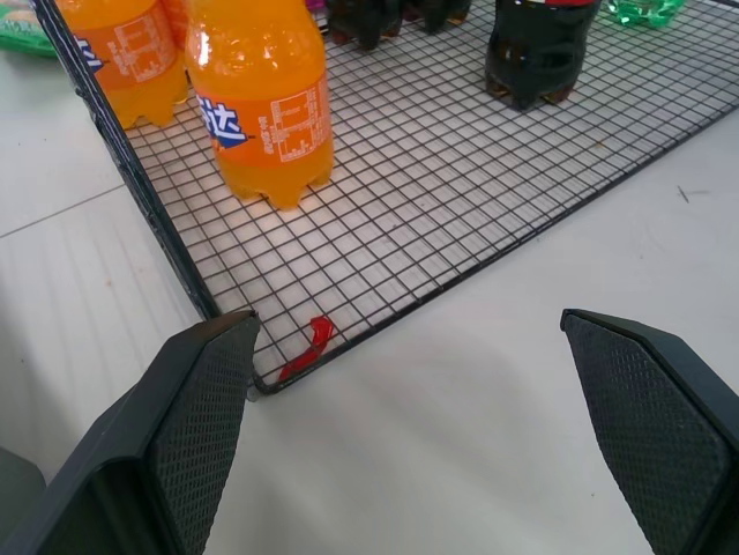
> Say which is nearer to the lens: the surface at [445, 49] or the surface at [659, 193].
The surface at [659, 193].
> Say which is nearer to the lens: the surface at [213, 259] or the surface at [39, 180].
The surface at [213, 259].
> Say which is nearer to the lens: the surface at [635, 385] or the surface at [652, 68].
The surface at [635, 385].
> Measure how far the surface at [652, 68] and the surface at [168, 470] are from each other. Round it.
15 in.
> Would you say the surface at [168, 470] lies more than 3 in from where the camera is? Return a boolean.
False
